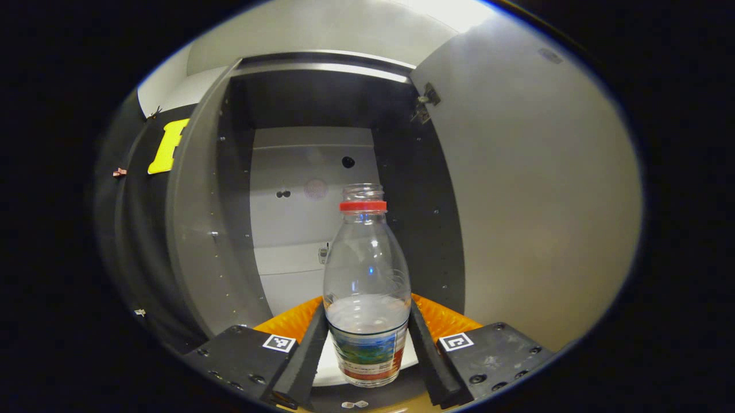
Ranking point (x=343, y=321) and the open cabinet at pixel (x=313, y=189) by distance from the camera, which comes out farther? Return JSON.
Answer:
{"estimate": "open cabinet at pixel (x=313, y=189)"}
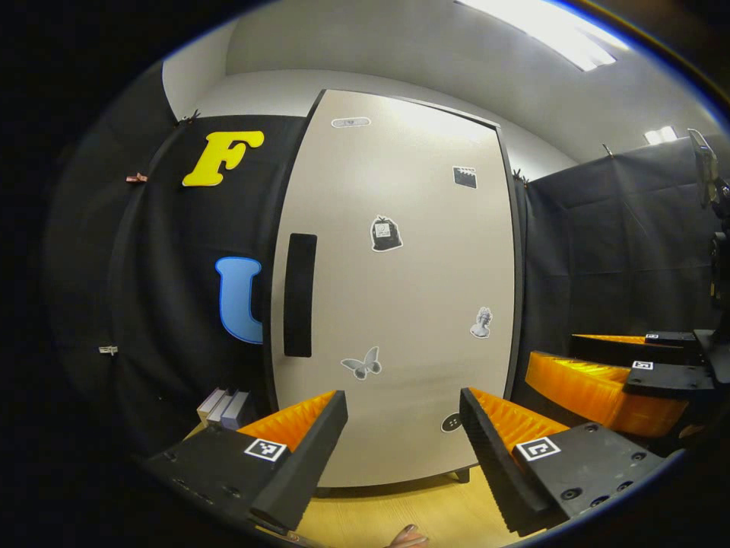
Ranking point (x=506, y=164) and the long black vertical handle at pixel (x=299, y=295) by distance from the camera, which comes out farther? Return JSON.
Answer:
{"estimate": "point (x=506, y=164)"}
